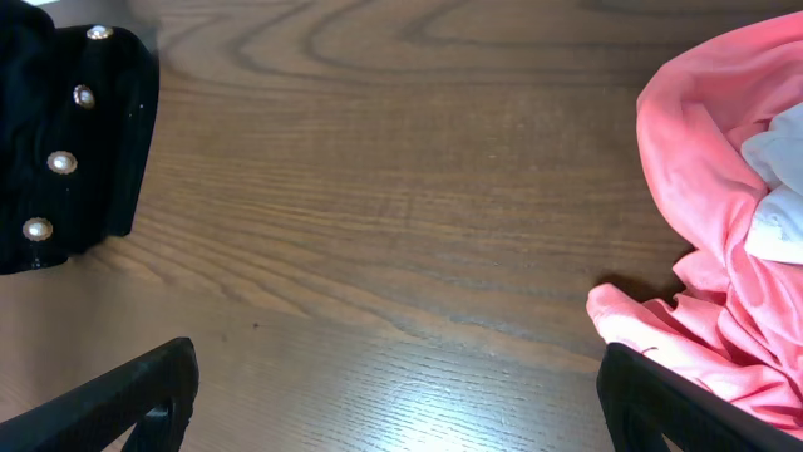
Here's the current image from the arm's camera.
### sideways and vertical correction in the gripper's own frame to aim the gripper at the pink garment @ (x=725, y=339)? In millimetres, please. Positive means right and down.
[172, 72]

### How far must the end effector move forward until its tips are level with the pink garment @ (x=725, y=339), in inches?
3.8

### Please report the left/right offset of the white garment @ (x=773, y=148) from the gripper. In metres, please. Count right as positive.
0.188

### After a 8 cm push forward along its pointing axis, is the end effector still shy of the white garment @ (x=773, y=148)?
yes

